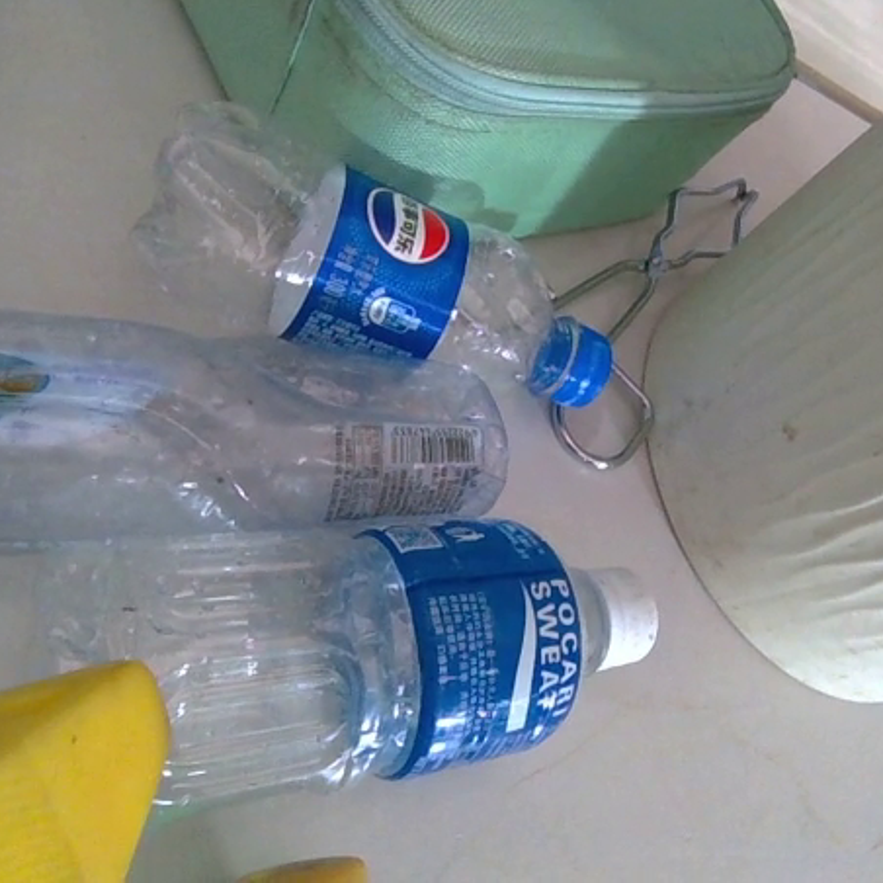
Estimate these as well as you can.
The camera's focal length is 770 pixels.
1. In the tool frame, what is the left/right and up/down move toward the Pepsi bottle at pixel (376, 268) (centimetres)? Digits only. Count right and down as positive.
[-4.7, -1.5]
2. Do I correct left or right to get aligned with the Pocari Sweat bottle at pixel (434, 669)?
left
3. how far ahead of the gripper tips is the Pocari Sweat bottle at pixel (434, 669) along its axis
In centimetres, please. Digits only.
6.0
4. How far forward along the gripper's pointing direction does the Pepsi bottle at pixel (376, 268) sit relative to the gripper's fingertips (centimetres)? Digits only.
14.4
